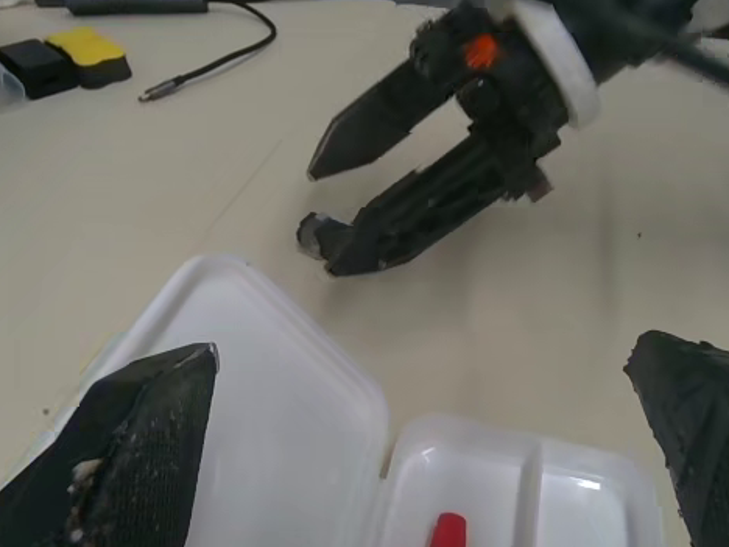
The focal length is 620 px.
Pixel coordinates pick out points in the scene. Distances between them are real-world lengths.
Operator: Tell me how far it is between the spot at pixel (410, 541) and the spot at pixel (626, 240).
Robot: 0.203 meters.
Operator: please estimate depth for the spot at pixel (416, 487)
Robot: 0.206 meters.
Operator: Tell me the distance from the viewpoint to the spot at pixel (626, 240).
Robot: 0.316 meters.
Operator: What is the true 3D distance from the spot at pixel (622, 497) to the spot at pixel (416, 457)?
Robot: 0.072 meters.
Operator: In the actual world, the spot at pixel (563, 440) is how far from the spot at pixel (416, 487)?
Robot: 0.060 meters.
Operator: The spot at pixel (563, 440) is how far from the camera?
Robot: 0.224 meters.
